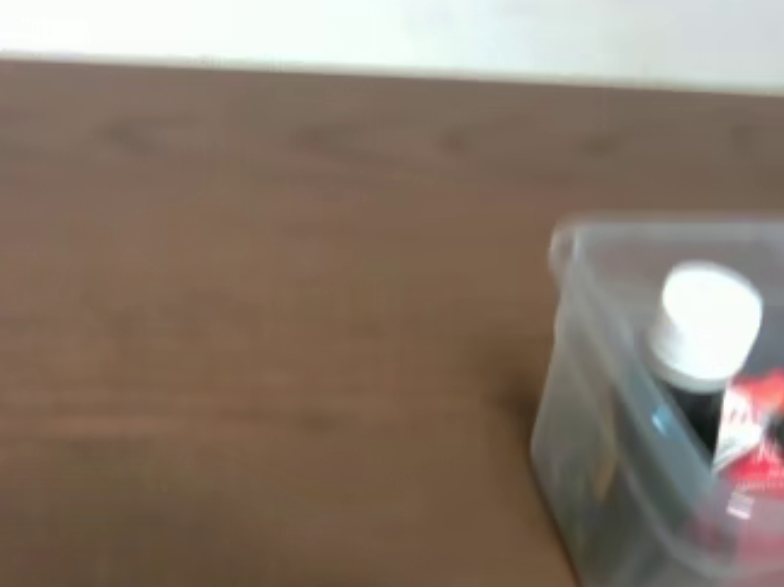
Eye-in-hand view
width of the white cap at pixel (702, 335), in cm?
2.9 centimetres
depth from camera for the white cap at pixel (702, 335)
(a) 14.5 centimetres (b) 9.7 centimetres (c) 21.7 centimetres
c
